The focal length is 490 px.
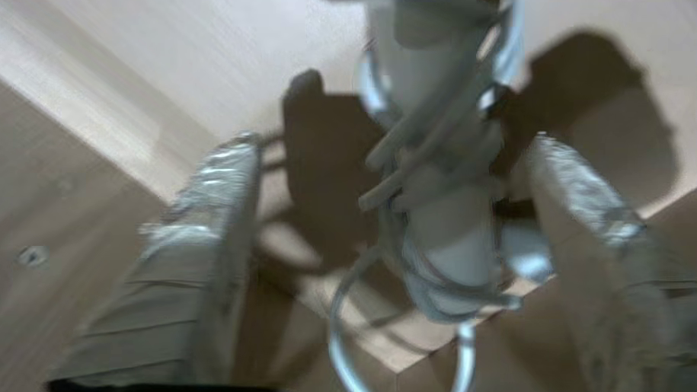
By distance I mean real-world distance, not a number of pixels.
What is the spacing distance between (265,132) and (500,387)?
0.561 ft

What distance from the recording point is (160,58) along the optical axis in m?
0.212

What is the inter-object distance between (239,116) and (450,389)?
0.180 m

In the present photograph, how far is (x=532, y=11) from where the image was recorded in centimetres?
18.6

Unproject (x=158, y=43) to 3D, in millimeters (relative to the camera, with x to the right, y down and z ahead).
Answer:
(-82, -66, 208)

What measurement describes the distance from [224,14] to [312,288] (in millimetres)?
147

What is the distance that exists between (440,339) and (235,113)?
17.1cm

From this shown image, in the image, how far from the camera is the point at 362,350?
28.5 cm

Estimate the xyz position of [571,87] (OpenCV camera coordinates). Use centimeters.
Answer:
(9.3, -4.5, 20.0)

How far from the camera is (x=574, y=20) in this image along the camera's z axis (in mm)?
186

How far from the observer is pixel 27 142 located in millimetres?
211

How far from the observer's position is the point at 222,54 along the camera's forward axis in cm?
20.9

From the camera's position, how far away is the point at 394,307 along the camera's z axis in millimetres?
273

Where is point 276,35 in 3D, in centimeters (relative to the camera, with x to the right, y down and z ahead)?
(-3.0, -6.8, 20.3)

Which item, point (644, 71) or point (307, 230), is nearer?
point (644, 71)

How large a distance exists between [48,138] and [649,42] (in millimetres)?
259

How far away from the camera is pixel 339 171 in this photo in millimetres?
233

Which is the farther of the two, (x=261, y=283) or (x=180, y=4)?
(x=261, y=283)

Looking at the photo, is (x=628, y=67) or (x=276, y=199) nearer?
(x=628, y=67)

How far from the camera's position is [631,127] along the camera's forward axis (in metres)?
0.208

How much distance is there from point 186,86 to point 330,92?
65 mm
